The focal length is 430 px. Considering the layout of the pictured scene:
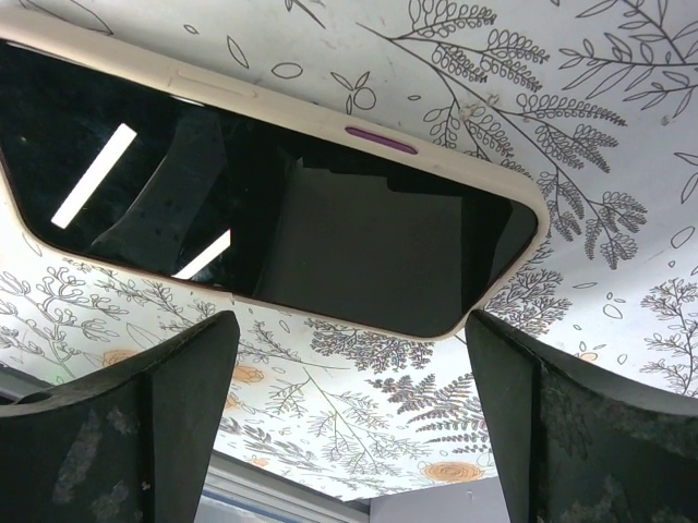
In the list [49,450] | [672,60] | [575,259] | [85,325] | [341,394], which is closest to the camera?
[49,450]

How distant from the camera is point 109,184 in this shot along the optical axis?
4.66 inches

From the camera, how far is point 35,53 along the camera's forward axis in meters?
0.093

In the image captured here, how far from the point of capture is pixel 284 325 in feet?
0.598

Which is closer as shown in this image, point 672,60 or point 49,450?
point 49,450

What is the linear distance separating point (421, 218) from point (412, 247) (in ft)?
0.039

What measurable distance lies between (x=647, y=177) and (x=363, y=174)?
0.079m

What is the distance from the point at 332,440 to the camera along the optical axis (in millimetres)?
273

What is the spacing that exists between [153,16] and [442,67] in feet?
0.221

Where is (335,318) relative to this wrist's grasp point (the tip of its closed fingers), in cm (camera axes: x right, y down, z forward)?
(-0.5, 0.0, 0.9)

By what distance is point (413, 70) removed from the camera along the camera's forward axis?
0.101m

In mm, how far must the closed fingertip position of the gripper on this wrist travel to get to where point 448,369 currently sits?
73

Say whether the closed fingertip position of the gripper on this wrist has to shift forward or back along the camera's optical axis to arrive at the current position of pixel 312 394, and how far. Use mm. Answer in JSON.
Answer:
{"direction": "forward", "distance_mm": 79}

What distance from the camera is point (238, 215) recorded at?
12.4cm

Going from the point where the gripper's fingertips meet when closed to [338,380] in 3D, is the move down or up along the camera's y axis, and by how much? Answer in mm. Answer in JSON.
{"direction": "down", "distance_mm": 38}

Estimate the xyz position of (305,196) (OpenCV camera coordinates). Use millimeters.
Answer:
(-13, -19, 117)

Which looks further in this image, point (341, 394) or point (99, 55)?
point (341, 394)

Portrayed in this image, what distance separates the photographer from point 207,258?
138mm

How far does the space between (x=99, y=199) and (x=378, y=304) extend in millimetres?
93

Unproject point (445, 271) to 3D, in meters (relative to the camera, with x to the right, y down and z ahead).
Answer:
(0.029, 0.002, 0.135)

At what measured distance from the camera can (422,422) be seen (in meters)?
0.242

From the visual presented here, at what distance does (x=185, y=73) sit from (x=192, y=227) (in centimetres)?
4.5

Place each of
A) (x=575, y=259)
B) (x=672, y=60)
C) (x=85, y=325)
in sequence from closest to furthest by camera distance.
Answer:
(x=672, y=60), (x=575, y=259), (x=85, y=325)

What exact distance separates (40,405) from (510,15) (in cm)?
11.5

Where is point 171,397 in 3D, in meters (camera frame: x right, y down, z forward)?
(-0.041, 0.030, 0.097)

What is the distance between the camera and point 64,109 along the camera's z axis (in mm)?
102
